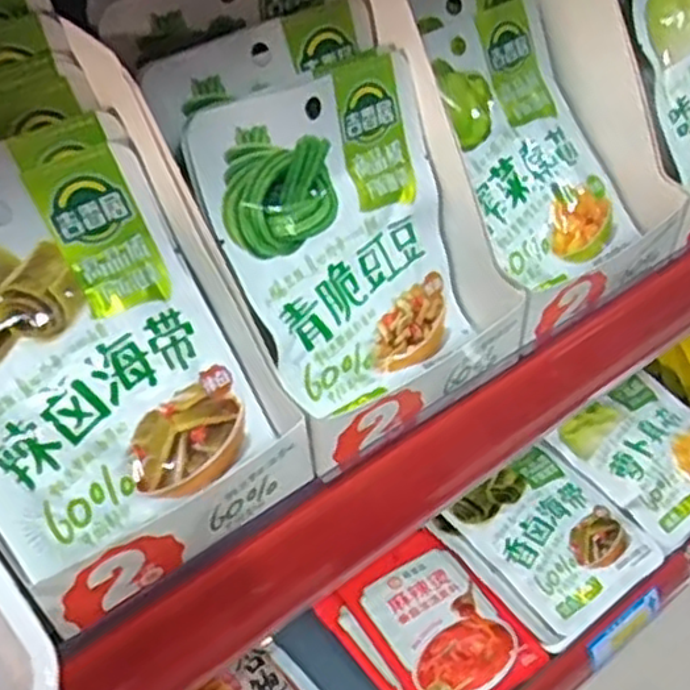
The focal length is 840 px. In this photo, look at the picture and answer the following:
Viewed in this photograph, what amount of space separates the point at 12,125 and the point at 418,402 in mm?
186

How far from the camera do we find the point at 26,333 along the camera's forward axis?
1.055 ft

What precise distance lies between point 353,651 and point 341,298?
0.422 metres

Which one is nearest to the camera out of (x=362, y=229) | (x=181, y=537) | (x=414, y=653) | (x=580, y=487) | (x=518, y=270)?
(x=181, y=537)

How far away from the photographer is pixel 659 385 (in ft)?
2.670

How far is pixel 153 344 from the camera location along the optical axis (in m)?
0.340

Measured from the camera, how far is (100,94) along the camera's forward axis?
34.2 cm

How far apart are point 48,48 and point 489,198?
20.1cm

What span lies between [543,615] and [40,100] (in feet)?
1.773

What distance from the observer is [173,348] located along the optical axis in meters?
0.345

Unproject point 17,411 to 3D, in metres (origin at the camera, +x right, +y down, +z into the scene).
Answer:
(-0.118, 0.025, 0.318)

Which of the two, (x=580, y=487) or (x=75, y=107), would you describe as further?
(x=580, y=487)

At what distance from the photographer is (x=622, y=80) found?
0.422 m

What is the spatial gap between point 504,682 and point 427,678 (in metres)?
0.063

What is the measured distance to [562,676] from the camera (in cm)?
67.2

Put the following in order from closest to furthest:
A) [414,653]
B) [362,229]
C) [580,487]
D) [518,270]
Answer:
[362,229] < [518,270] < [414,653] < [580,487]

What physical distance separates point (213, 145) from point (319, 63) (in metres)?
0.066

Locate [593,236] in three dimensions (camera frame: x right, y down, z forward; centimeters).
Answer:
(12.9, -5.7, 43.3)

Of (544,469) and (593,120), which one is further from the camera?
(544,469)

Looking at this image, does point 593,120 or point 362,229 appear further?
point 593,120

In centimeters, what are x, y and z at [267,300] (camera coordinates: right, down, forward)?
(-3.1, -1.7, 34.7)

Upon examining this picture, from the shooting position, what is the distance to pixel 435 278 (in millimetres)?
397

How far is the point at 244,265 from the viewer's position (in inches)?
13.38
